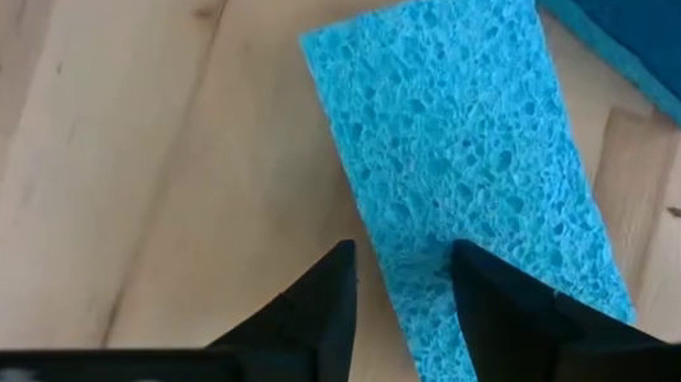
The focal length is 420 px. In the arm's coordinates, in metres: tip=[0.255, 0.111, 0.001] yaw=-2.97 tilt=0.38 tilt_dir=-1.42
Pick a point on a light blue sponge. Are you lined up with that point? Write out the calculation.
Light blue sponge: at (468, 182)
Going straight down, the gripper lands at: (414, 261)
Gap right in the image ~ 0.015 m
Gap up in the image ~ 0.021 m
Image right, in the arm's axes = (cos(yaw), sin(yaw)) = (cos(-2.97), sin(-2.97)) = (-0.985, -0.171)
Image up, in the arm's axes = (-sin(yaw), cos(yaw)) = (0.171, -0.985)
Move = gap right * image right + gap up * image up = 0.015 * (-0.985, -0.171) + 0.021 * (0.171, -0.985) = (-0.011, -0.023) m
New position = tip + move = (0.255, 0.111) + (-0.011, -0.023) = (0.244, 0.088) m
Length of the move = sqrt((-0.011)**2 + (-0.023)**2) = 0.025 m
Lined up (within 0.02 m)? 0.025 >= 0.02, so no
